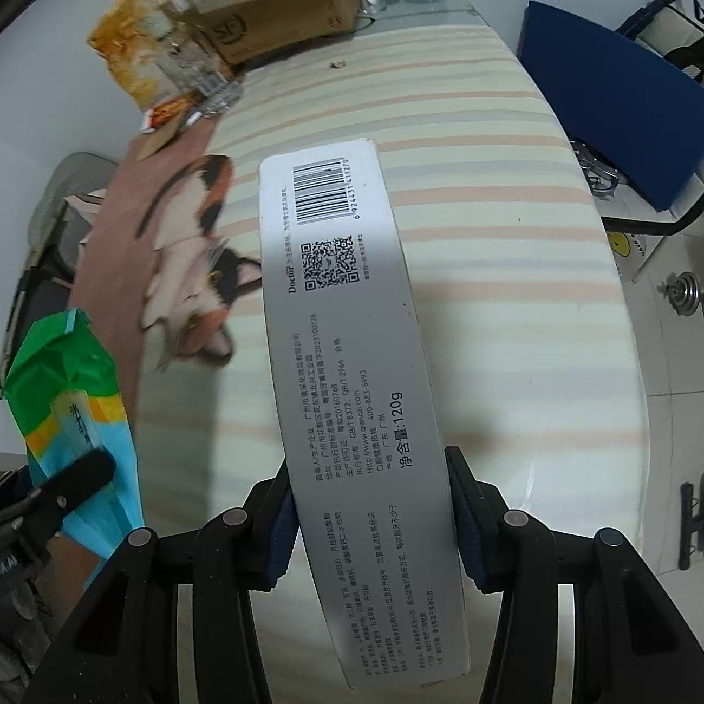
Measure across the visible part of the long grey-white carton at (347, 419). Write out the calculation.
True size ~ 4.7 cm
Endpoints: (280, 433), (434, 403)
Size in the image = sqrt((434 - 280)**2 + (433 - 403)**2) = 157 px
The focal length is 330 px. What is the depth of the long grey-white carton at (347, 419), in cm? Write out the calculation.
Distance = focal length * true size / size in the image = 330 * 4.7 / 157 = 9.9 cm
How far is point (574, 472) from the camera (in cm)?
16.8
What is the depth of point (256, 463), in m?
0.22
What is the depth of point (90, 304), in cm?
33.0
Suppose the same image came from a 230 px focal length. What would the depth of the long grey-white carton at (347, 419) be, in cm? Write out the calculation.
Distance = focal length * true size / size in the image = 230 * 4.7 / 157 = 6.9 cm
